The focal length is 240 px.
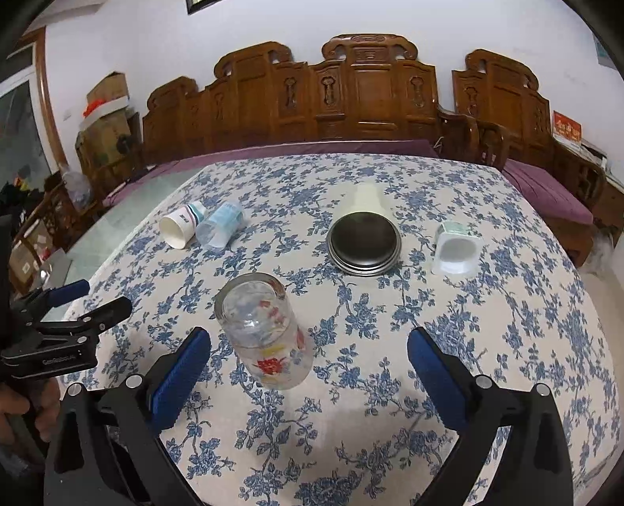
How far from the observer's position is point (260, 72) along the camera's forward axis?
1140mm

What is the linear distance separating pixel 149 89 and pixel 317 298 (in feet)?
7.11

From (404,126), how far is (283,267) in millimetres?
1175

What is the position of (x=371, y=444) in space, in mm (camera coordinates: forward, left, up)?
(155, -52, -161)

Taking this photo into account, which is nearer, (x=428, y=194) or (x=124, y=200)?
(x=428, y=194)

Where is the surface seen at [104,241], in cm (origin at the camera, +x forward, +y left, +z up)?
(51.2, 59.6, 4.2)

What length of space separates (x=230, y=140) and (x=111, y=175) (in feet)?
3.23

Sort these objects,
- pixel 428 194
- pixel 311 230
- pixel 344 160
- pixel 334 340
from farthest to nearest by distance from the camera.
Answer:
pixel 344 160 > pixel 428 194 > pixel 311 230 > pixel 334 340

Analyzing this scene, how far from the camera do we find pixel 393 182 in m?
0.51

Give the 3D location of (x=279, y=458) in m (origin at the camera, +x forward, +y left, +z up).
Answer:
(0.152, 0.027, -0.175)

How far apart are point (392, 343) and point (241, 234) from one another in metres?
0.31

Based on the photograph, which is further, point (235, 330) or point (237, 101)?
point (237, 101)

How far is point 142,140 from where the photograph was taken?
1541mm

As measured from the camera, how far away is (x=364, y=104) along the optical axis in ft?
3.67

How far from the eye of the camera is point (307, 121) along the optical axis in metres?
1.24

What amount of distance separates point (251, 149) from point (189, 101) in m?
0.69

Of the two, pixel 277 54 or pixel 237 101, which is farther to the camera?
pixel 237 101

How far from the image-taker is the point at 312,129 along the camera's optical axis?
1251 mm

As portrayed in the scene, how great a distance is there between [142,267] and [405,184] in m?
0.57

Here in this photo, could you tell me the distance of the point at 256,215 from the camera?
458mm

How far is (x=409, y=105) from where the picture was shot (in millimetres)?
1054

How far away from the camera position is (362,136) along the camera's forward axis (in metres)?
1.20

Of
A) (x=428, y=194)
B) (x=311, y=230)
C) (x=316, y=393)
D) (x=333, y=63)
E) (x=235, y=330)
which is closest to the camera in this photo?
(x=235, y=330)
